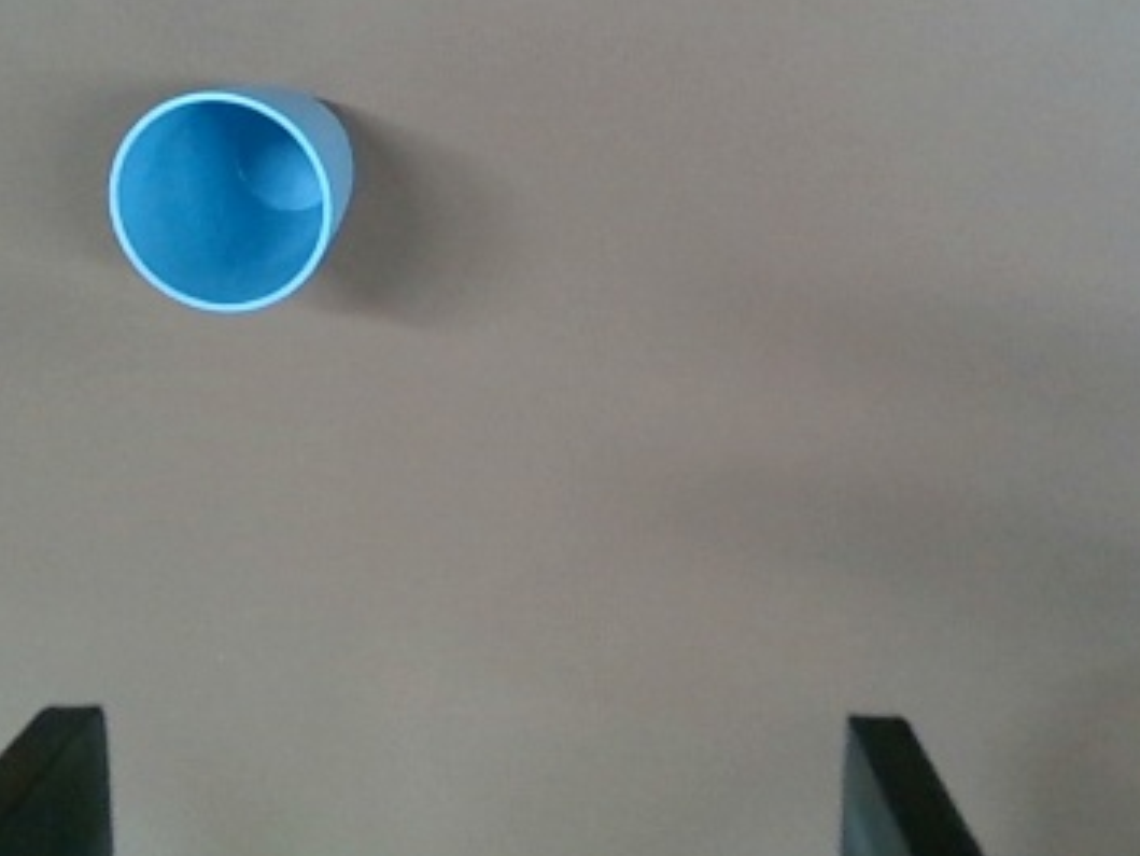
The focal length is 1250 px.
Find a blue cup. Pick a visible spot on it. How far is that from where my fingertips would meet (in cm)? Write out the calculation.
Where the fingertips would meet: pixel (487, 744), depth ≈ 16.4 cm
Blue cup: pixel (227, 179), depth ≈ 51.7 cm
Ahead = object depth - fingertip depth = 51.7 - 16.4 = 35.3 cm
Right of the fingertips ≈ -13.1 cm
Down from the fingertips ≈ -10.5 cm
Total distance = √(ahead² + right² + down²) = √(35.3² + (-13.1)² + (-10.5)²) = 39.1 cm
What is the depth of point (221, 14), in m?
0.52
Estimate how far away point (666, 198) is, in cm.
54.0
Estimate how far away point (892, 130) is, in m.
0.53
